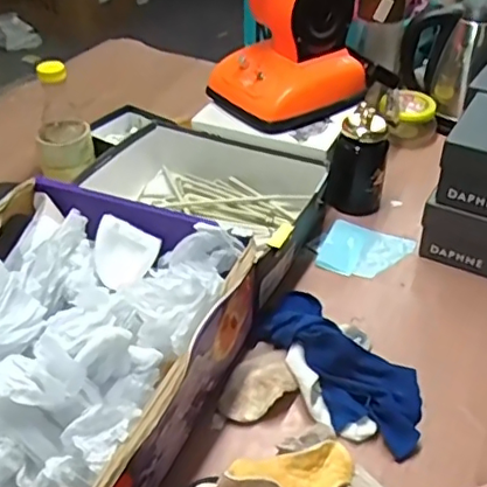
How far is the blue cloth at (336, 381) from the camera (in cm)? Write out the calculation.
Edge pixels: (259, 319), (420, 435)
Actual size: about 22.9 cm
Size in pixels = sqrt((420 - 259)^2 + (435 - 319)^2) = 198 px
Focal length: about 660 px
Depth = focal length * actual size / size in pixels = 660 * 22.9 / 198 = 76.3 cm
